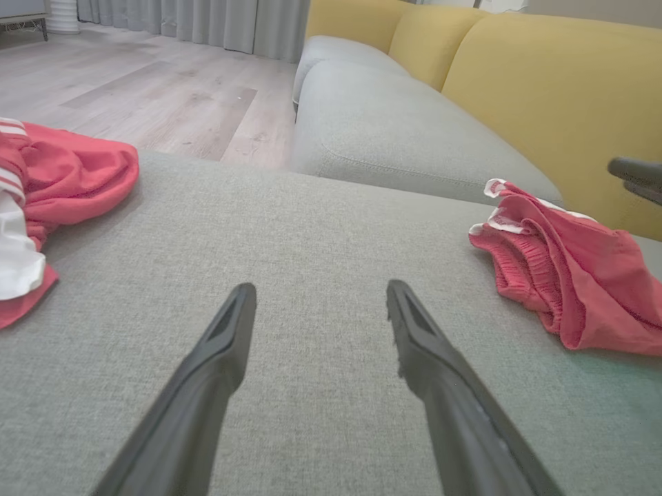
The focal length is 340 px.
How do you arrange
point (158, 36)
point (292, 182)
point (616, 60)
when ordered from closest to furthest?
point (292, 182)
point (616, 60)
point (158, 36)

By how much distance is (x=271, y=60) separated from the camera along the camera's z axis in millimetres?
3304

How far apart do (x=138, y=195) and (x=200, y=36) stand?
375.4 cm

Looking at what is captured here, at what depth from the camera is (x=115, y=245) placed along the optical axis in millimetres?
242

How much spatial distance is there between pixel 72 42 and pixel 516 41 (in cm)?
286.8

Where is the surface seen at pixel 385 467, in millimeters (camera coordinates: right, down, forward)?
(27, 109, 162)

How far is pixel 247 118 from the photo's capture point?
1.74 meters

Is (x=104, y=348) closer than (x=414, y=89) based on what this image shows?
Yes

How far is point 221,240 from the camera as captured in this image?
0.889 ft

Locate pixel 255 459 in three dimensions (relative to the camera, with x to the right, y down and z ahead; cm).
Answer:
(-3.6, 10.0, 15.3)

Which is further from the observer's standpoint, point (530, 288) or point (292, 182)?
point (292, 182)

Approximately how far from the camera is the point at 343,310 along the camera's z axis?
23.5cm

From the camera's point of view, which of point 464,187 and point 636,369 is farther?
point 464,187

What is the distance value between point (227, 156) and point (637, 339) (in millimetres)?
1312

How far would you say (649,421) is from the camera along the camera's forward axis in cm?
21.4

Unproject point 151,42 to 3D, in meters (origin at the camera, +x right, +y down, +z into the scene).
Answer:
(-1.559, -1.793, 2.896)

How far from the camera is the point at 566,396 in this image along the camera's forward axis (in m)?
0.22

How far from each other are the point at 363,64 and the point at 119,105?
1.14 m

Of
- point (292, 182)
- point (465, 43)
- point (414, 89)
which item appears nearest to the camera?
point (292, 182)

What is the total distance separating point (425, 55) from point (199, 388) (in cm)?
205.8

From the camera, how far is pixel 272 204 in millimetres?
338

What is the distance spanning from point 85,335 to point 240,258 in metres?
0.11

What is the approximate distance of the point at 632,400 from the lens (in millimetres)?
225
